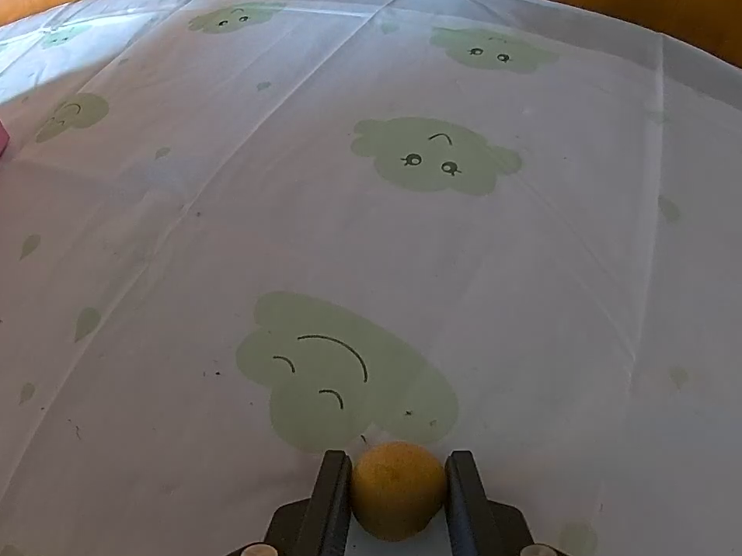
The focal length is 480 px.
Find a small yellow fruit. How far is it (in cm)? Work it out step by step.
Pixel: (396, 477)
Edge pixels: (358, 461), (431, 517)
Size in pixels = √((431 − 358)² + (517 − 461)²) = 92 px
Real size ≈ 2.2 cm
Distance = focal length × real size / size in pixels = 480 × 2.2 / 92 = 11.5 cm
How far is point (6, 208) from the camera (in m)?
0.177
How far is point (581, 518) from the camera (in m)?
0.115
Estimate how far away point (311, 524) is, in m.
0.089
